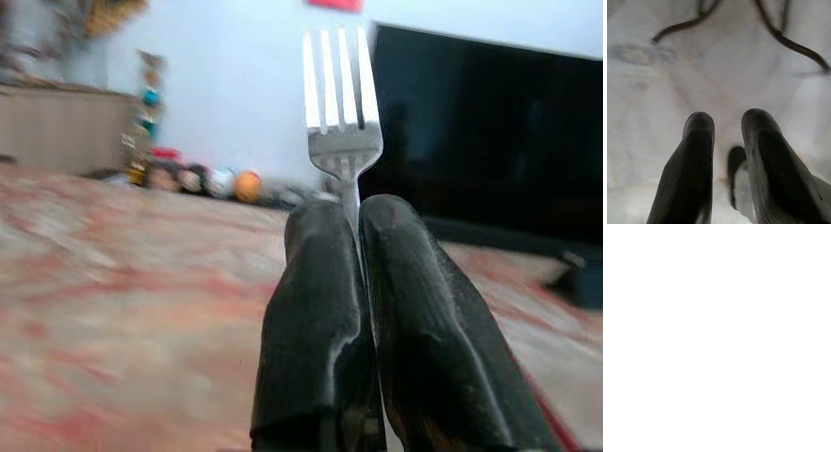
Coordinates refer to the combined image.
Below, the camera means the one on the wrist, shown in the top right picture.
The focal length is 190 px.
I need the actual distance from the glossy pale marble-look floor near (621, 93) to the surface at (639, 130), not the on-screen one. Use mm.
152 millimeters.

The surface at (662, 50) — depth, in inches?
28 inches.

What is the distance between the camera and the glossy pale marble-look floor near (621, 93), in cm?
69 centimeters.

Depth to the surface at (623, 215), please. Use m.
0.64 meters.

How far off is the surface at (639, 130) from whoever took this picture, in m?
0.66 meters.

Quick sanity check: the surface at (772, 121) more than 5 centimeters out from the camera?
Yes.

